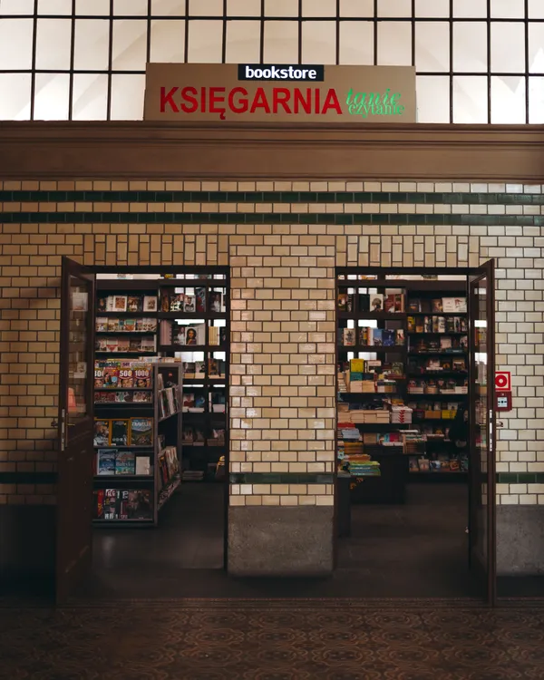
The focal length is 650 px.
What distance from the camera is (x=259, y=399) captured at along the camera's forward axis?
5.74 m

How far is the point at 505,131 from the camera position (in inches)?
225

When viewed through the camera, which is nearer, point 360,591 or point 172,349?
point 360,591

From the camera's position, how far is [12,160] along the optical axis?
5789 mm

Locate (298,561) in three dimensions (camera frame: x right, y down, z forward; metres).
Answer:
(0.23, 1.93, 5.67)

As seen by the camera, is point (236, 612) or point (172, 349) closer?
point (236, 612)

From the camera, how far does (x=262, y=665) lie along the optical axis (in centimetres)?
407

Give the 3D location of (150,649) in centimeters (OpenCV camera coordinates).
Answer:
(-79, 203, 426)

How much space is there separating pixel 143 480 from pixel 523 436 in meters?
4.27

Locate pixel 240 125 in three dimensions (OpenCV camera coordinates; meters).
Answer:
(-0.27, -1.88, 5.70)

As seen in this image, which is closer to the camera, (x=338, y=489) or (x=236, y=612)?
(x=236, y=612)

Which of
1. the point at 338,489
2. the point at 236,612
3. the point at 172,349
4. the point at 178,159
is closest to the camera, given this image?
the point at 236,612

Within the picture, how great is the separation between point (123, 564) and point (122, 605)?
1.10 m

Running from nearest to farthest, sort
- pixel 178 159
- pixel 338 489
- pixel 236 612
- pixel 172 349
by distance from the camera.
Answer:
pixel 236 612 → pixel 178 159 → pixel 338 489 → pixel 172 349

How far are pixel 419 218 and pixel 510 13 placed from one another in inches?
86.3

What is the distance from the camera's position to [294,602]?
5066mm

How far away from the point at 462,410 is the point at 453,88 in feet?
17.6

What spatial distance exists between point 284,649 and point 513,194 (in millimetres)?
4235

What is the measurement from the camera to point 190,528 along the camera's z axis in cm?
747

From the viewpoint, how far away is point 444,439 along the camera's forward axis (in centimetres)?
1091

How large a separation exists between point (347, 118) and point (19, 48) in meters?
3.14

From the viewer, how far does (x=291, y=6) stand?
6055 mm

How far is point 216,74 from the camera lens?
5.79m
